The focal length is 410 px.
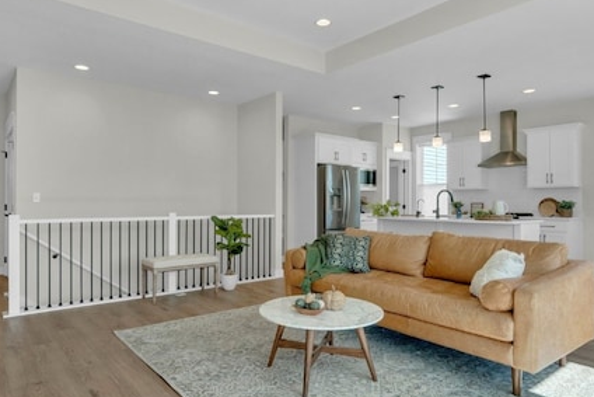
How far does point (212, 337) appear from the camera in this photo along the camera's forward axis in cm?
347

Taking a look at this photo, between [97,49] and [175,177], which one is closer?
[97,49]

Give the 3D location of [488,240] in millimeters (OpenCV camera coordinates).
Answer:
(1616, 357, 3538)

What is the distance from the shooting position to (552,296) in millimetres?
2625

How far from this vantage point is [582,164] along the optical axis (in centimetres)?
662

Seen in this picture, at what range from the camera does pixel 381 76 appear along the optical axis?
17.2 feet

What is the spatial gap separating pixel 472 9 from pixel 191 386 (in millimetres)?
3729

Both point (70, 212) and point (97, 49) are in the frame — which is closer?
point (97, 49)

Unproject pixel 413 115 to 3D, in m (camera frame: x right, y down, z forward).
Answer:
(2.17, -1.54, 7.75)

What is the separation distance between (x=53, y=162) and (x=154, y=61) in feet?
6.24

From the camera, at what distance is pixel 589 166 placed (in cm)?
658

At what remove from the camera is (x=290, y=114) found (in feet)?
24.8

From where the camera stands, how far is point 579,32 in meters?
3.96

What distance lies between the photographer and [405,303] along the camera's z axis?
3.08 metres

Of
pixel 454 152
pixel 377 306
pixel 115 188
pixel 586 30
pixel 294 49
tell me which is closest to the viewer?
pixel 377 306

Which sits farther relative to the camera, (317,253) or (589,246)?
(589,246)

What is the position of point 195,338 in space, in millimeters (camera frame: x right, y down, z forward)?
(-856, 1175, 3434)

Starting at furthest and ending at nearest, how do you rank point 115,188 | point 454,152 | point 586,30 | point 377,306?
1. point 454,152
2. point 115,188
3. point 586,30
4. point 377,306

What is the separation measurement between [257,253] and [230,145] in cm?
192

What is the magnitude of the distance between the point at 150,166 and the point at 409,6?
13.5 feet

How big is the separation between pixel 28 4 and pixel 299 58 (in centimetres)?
272

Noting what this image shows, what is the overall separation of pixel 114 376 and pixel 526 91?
6294 millimetres

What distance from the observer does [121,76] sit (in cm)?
532
